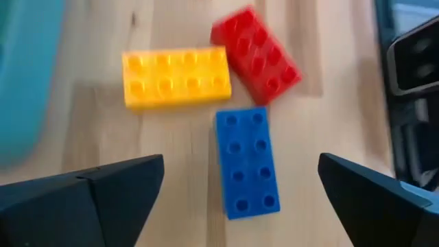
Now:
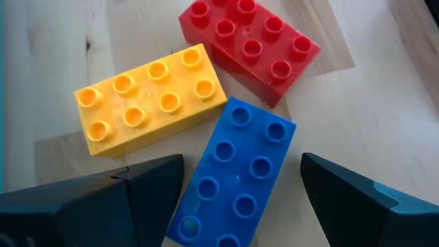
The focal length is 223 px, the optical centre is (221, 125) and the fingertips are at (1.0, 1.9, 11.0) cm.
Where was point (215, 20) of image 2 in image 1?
[237, 35]
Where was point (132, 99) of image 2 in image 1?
[166, 72]
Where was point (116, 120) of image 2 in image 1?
[151, 84]
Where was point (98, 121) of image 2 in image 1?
[137, 81]
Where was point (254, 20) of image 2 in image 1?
[264, 46]
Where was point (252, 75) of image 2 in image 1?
[253, 82]
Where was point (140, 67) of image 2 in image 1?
[177, 52]
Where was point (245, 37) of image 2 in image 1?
[255, 54]
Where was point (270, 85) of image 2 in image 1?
[263, 93]
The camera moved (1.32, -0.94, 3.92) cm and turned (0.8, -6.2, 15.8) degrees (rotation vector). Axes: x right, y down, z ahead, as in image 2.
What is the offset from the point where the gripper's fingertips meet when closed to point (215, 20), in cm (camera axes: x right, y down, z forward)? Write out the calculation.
Match in image 1: (237, 35)
Lens distortion: small
Corrected for the turn = (237, 35) rotated by (-0.8, 6.2, -15.8) degrees = (236, 34)
Disparity in x = 236 - 215 = 21 px
Pixels from centre = 236 - 221 = 15 px
Depth = (focal length · move right - pixels from centre · move ahead) / disparity = (223 · 1.32 - 15 · 3.92) / 21 = (294.36 - 58.8) / 21 = 235.56 / 21 = 11.2 cm
Right of the camera = (x - centre x) · depth / focal length = (215 - 221) · 11.2 / 223 = -0.3 cm
Down from the camera = (y - centre y) · depth / focal length = (20 - 125) · 11.2 / 223 = -5.3 cm
From the fingertips = (right, down, depth) - fingertips = (-0.3, -5.3, 11.2) - (1.0, 1.9, 11.0) = (-1.3, -7.2, 0.2) cm
If I closed now, would that point be between the fingertips? no
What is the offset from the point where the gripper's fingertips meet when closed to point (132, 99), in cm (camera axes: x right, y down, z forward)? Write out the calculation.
Match in image 1: (166, 72)
Lens distortion: small
Corrected for the turn = (166, 72) rotated by (-0.8, 6.2, -15.8) degrees = (179, 90)
Disparity in x = 179 - 132 = 47 px
Pixels from centre = 179 - 221 = -42 px
Depth = (focal length · move right - pixels from centre · move ahead) / disparity = (223 · 1.32 - (-42) · 3.92) / 47 = (294.36 - (-164.64)) / 47 = 459 / 47 = 9.8 cm
Right of the camera = (x - centre x) · depth / focal length = (132 - 221) · 9.8 / 223 = -3.9 cm
Down from the camera = (y - centre y) · depth / focal length = (99 - 125) · 9.8 / 223 = -1.1 cm
From the fingertips = (right, down, depth) - fingertips = (-3.9, -1.1, 9.8) - (1.0, 1.9, 11.0) = (-4.9, -3.0, -1.2) cm
If I closed now, would that point be between the fingertips? no
